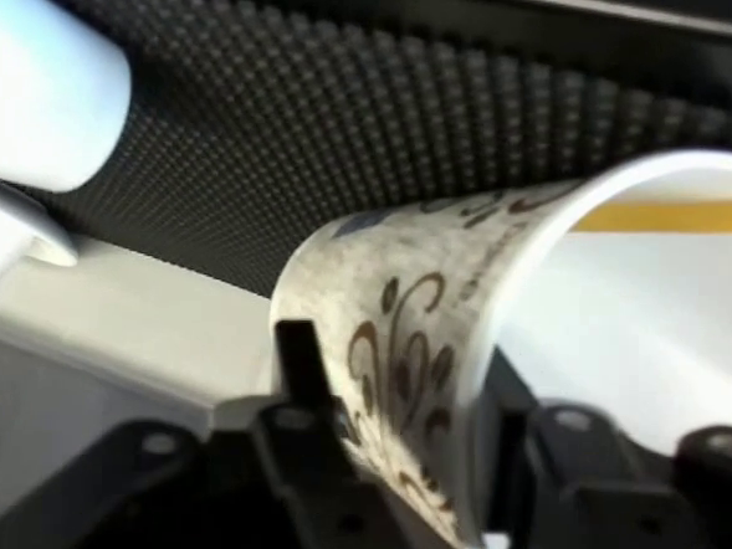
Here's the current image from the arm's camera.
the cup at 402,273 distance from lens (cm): 18.3
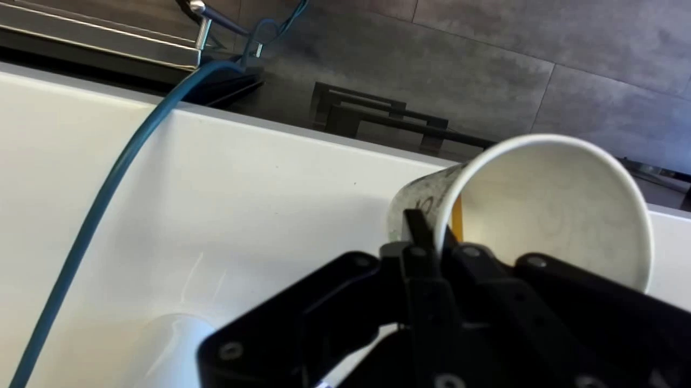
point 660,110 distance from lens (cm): 123.4
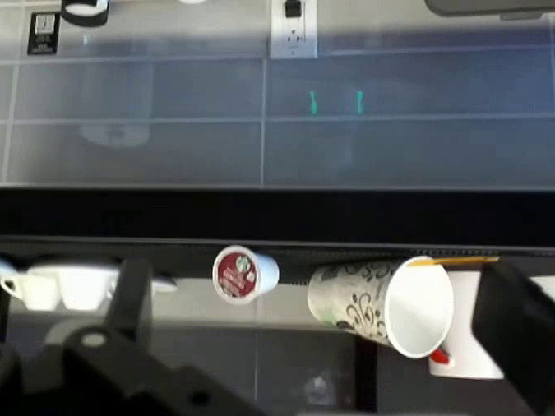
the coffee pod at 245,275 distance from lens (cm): 51.2
